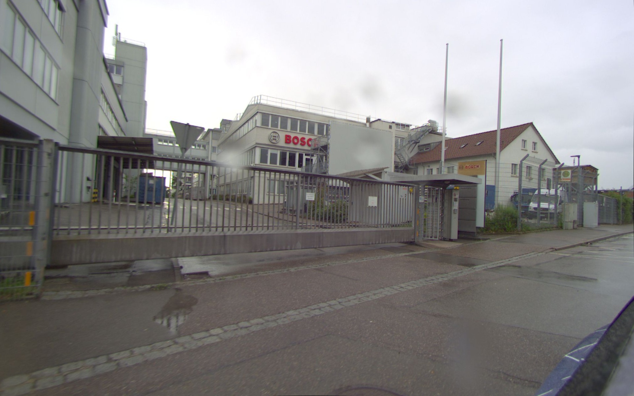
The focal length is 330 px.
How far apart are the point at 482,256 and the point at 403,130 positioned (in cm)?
4375

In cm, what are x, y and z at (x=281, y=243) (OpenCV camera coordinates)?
(-79, 121, 835)

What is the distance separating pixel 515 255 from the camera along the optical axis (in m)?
9.39

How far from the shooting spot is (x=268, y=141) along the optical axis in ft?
135

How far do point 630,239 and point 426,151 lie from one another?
37.6 metres

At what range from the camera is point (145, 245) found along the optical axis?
6.41m

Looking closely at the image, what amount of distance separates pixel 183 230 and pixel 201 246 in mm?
500

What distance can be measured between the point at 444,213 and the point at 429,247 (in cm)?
274

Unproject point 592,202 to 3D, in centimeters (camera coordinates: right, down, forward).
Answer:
(1768, 50, 2073)

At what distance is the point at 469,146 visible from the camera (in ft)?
142

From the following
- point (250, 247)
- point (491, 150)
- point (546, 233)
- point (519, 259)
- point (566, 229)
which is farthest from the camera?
point (491, 150)

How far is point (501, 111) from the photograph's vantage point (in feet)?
52.9

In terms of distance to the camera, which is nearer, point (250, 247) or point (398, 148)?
point (250, 247)

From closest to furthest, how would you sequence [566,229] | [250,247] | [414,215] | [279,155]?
[250,247] → [414,215] → [566,229] → [279,155]

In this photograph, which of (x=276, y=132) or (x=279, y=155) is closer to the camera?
(x=276, y=132)

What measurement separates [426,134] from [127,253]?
5328 cm

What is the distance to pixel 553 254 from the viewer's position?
962 centimetres

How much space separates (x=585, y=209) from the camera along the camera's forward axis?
21.2 metres

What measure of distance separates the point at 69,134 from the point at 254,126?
904 inches

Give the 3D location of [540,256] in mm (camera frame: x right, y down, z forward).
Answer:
(6297, 1673, 9072)

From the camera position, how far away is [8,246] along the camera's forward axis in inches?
202

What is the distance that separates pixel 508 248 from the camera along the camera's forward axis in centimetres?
1049

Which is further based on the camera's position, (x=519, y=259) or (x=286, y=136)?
(x=286, y=136)
